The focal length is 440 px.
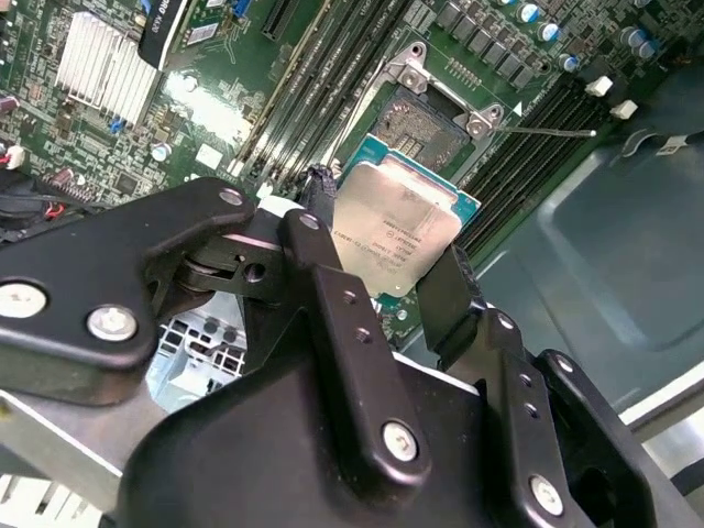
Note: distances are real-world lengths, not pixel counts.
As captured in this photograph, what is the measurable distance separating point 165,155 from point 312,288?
0.688ft

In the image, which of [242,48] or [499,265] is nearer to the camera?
[242,48]

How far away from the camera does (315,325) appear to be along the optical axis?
3.27 inches

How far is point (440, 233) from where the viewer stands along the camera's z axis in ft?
0.49

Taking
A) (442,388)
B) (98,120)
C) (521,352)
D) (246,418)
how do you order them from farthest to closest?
(98,120), (521,352), (442,388), (246,418)

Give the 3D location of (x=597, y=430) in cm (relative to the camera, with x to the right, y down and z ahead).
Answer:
(5.6, 3.8, 9.7)

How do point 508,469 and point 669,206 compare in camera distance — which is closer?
point 508,469

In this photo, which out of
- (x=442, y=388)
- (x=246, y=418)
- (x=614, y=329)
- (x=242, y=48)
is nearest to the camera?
(x=246, y=418)

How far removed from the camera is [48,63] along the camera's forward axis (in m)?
0.23

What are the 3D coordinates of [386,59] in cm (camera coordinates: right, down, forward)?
(1.9, -10.7, 23.1)

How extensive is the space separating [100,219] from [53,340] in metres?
0.03

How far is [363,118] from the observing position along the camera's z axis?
24.7 cm

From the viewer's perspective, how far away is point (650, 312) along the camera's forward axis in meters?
0.18

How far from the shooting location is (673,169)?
205mm

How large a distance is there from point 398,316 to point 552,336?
0.414 ft

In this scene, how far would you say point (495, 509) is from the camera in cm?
6.8

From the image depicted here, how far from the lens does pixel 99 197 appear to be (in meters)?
0.28

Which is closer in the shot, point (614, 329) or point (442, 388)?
point (442, 388)

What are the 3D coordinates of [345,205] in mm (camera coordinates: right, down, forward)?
(-2, -18, 144)

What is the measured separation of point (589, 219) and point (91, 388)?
248mm

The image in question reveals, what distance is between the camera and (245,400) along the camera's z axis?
0.07m

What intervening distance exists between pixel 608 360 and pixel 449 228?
99 millimetres

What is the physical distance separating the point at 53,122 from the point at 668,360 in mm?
324
